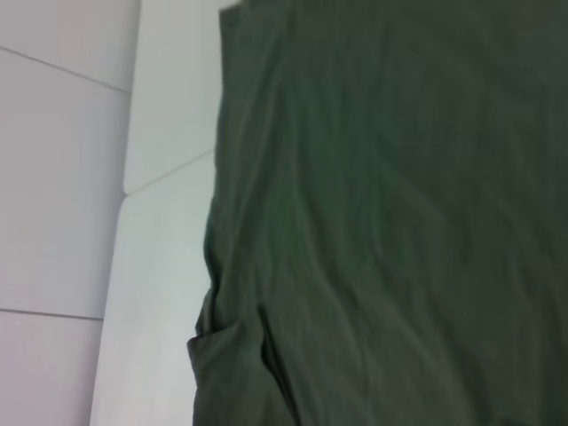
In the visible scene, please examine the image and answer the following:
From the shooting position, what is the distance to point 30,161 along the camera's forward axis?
0.83 m

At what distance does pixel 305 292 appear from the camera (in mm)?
460

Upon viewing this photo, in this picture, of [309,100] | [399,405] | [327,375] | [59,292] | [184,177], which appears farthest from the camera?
[59,292]

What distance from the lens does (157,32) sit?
0.87 m

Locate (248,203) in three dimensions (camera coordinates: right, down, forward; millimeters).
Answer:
(-43, -12, 549)

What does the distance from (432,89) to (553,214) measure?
0.13 metres

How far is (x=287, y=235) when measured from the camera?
0.49 m

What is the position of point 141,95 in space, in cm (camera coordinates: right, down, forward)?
(-24.3, -19.6, 88.6)

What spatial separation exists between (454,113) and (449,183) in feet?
0.16

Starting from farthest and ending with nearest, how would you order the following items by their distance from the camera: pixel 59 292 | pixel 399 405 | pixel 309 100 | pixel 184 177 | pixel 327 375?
pixel 59 292
pixel 184 177
pixel 309 100
pixel 327 375
pixel 399 405

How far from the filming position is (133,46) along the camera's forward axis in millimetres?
952

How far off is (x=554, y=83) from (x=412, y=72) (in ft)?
0.38

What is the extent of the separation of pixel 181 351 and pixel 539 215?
0.44m

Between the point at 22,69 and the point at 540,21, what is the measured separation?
0.76 metres

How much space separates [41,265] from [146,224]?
0.612 feet

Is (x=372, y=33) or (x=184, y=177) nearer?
(x=372, y=33)

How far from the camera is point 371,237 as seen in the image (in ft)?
1.35

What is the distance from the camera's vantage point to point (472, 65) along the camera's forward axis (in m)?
0.37

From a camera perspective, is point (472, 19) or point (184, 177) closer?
point (472, 19)

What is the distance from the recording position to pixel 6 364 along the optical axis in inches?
30.57

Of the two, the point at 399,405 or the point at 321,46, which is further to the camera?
the point at 321,46

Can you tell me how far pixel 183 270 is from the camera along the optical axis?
0.66 metres

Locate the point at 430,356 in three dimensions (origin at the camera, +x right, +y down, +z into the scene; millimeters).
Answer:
(91, 91, 350)
